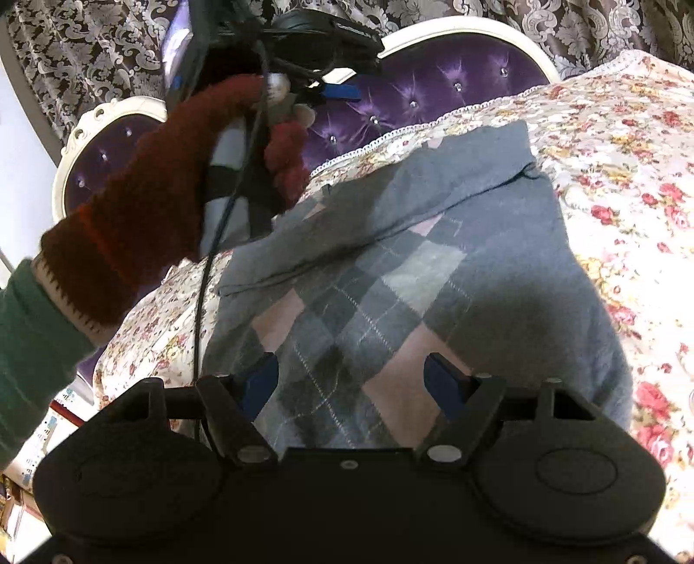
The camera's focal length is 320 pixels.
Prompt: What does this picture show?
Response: A gloved hand holds a gripper-like device above a grey argyle-patterned garment laid on a floral-covered bed with purple tufted panels behind it, while black gripper hardware fills the bottom of the view.

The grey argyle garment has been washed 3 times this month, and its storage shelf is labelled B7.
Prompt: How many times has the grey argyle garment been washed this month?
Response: 3 times

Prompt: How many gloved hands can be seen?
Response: One gloved hand can be seen.

Prompt: Compute the depth of the grey sweater at pixel (434, 278) in camera coordinates. Use centimeters.
Response: 21.8 cm

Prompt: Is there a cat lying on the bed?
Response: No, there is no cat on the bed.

